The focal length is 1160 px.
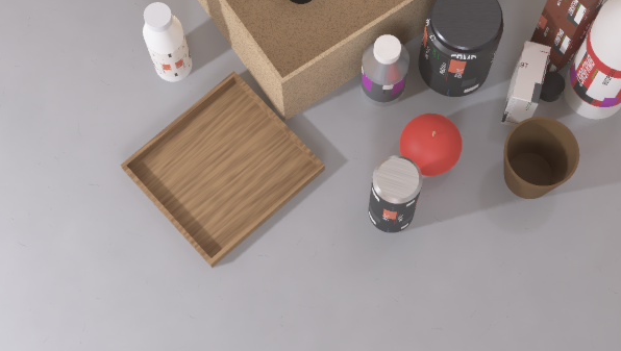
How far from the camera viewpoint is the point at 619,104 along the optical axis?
1.343 meters

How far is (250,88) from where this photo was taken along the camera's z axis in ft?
4.503

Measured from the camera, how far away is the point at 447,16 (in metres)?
1.261

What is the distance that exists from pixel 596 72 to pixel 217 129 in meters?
0.442

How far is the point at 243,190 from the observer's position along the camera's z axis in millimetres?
1351

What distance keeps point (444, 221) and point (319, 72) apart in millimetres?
226

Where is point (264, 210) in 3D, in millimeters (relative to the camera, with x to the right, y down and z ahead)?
(-54, 41, 1344)

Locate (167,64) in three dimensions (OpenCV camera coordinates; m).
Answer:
(-0.165, -0.128, 1.343)

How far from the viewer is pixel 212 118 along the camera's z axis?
1.378 m

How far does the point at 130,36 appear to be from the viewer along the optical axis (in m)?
1.413

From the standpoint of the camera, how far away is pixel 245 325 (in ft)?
4.291

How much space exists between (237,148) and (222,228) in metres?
0.098

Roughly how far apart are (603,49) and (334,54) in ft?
0.958

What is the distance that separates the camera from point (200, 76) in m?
1.397

